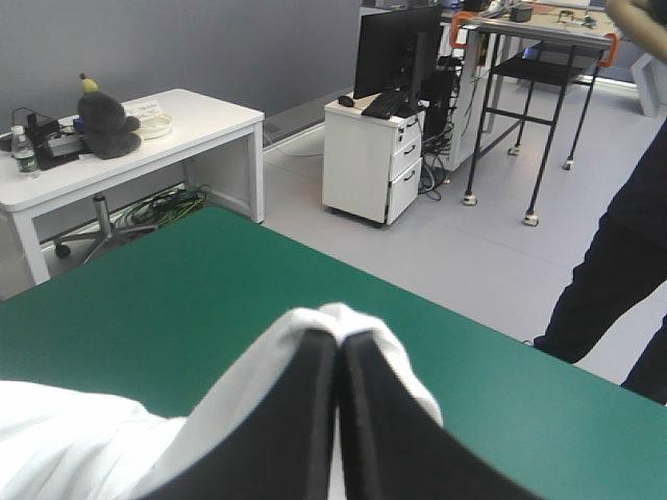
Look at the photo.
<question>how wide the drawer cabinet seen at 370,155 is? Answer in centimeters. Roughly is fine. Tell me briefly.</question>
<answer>The drawer cabinet seen at 370,155 measures 54 centimeters across.</answer>
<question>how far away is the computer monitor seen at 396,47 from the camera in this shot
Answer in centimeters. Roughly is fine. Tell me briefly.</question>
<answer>From the lens, the computer monitor seen at 396,47 is about 252 centimeters away.</answer>
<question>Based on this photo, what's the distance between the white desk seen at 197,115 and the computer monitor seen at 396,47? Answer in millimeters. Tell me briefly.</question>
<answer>Straight-line distance, the white desk seen at 197,115 to the computer monitor seen at 396,47: 1010 millimeters.</answer>
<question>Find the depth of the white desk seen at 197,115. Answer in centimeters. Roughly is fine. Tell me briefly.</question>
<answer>Along the camera's viewing axis, the white desk seen at 197,115 is 233 centimeters out.</answer>
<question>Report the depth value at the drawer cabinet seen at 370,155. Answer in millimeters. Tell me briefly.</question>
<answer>Measured from the camera, the drawer cabinet seen at 370,155 is 2503 millimeters away.</answer>
